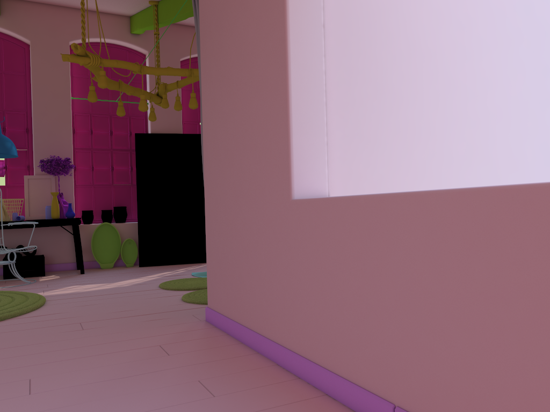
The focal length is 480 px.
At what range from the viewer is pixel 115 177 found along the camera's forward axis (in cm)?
799

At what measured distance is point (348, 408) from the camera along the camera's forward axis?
207 centimetres

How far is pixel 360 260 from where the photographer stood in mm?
2005

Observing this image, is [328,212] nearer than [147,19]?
Yes

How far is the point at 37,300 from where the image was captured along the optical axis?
4639 mm

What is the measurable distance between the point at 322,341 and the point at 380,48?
1778mm

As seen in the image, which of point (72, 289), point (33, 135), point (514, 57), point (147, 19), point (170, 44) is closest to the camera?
point (514, 57)

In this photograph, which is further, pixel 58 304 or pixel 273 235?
pixel 58 304

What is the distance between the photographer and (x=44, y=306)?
4591mm

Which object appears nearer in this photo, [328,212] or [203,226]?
[328,212]

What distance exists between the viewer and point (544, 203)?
1.28 meters

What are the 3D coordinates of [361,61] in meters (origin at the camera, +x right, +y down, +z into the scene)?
(0.51, -0.89, 2.83)

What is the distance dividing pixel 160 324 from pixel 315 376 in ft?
5.78

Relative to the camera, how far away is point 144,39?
8012 mm

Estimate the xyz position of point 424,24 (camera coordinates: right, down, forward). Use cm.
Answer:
(96, -120, 306)

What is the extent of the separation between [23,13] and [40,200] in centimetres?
284

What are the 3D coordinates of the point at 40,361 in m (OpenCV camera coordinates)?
(-1.41, 0.90, 2.85)

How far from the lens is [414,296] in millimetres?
1724

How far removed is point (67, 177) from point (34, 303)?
11.2 ft

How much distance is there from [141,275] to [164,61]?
3797 millimetres

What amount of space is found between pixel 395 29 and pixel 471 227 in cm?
187

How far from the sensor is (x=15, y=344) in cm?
325

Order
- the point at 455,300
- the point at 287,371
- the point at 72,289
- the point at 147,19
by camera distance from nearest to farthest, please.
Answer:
the point at 455,300, the point at 287,371, the point at 72,289, the point at 147,19
